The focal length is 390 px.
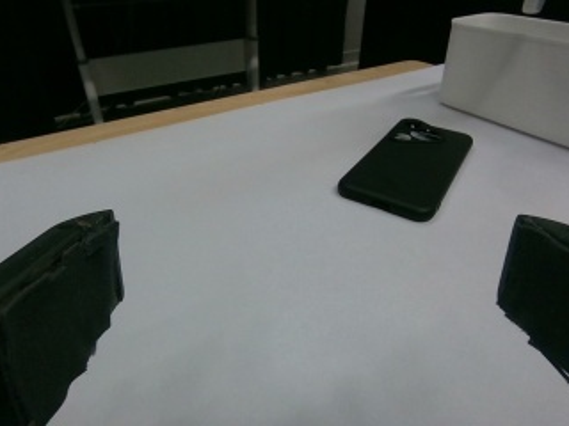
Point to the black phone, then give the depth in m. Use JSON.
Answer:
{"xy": [408, 165], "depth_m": 0.335}

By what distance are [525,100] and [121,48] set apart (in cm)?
162.2

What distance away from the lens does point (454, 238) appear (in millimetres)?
271

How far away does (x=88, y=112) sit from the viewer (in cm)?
174.5

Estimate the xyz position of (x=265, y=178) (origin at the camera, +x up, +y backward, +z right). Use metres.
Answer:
(0.030, -0.333, -0.016)

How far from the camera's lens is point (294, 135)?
15.88 inches

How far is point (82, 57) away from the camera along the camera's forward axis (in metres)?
1.443

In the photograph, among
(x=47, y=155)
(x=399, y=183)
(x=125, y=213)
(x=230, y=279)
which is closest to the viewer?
(x=230, y=279)

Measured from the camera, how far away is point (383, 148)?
36.1 cm

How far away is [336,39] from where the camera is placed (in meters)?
2.626

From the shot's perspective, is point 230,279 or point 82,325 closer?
point 82,325

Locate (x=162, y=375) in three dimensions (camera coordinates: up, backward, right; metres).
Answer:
(-0.077, -0.181, -0.058)

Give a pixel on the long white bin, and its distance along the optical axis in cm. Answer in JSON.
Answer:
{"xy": [544, 84], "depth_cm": 38.1}

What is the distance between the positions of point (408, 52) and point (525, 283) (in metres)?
1.410

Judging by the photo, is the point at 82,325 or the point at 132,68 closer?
the point at 82,325

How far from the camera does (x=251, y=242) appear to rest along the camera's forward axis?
263 millimetres

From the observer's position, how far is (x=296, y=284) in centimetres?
23.2

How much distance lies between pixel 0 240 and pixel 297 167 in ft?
0.765

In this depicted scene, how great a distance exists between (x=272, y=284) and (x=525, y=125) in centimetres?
34.2
